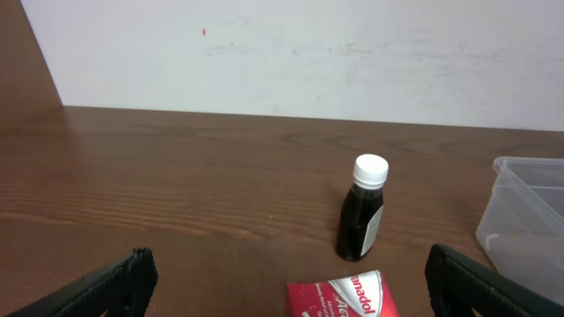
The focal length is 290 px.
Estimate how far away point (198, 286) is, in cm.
27.3
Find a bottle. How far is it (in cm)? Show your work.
Position in the image: (363, 205)
Edges: (343, 202), (381, 213)
Apparent span = √((381 − 343)² + (213 − 202)²) = 40 px
True span ≈ 3.8 cm
Distance from the camera = focal length × true span ÷ apparent span = 290 × 3.8 ÷ 40 = 27.6 cm
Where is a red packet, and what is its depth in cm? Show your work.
Position in the image: (351, 296)
Edges: (287, 293), (389, 293)
Apparent span = 389 − 287 = 102 px
True span ≈ 8.4 cm
Distance from the camera = focal length × true span ÷ apparent span = 290 × 8.4 ÷ 102 = 23.9 cm
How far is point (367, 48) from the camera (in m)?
0.517
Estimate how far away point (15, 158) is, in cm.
46.6
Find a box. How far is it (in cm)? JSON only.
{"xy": [520, 233], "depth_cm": 24.8}
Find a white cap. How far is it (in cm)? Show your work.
Position in the image: (371, 165)
Edges: (353, 171), (387, 171)
Apparent span = 387 − 353 = 34 px
True span ≈ 2.9 cm
Distance from the camera = focal length × true span ÷ apparent span = 290 × 2.9 ÷ 34 = 24.7 cm
